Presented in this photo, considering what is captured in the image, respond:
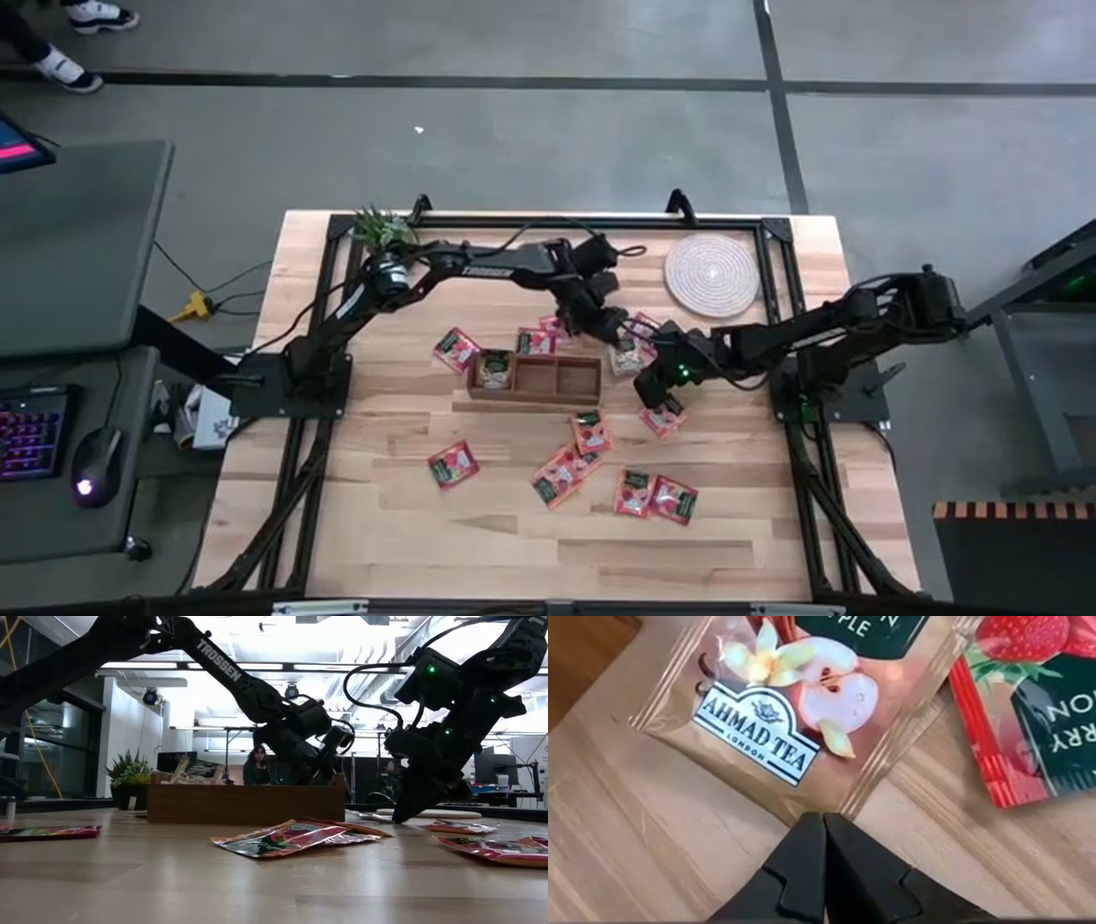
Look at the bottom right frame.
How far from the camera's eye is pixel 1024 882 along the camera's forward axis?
0.105 meters

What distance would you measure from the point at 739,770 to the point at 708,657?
0.031 meters

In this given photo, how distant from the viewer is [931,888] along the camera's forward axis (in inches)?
2.71

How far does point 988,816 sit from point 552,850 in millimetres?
125

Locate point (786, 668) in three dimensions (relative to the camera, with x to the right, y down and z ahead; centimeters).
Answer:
(-0.9, -2.6, 11.1)

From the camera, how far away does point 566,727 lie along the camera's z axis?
13.5cm

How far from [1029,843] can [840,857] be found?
1.98 inches

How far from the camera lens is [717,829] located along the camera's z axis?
0.121 metres

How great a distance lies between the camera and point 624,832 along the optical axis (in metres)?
0.126

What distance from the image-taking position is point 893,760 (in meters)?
0.114

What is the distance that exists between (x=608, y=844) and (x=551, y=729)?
0.044 metres

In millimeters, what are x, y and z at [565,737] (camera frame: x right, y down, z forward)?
(-83, -10, 134)

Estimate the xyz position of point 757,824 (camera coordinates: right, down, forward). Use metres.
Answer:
(-0.018, 0.015, 0.119)

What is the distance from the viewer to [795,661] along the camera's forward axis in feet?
0.363

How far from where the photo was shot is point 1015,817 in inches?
4.21

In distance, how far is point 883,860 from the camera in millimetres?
78

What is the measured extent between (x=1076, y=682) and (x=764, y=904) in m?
0.087

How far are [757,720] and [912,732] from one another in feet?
0.129
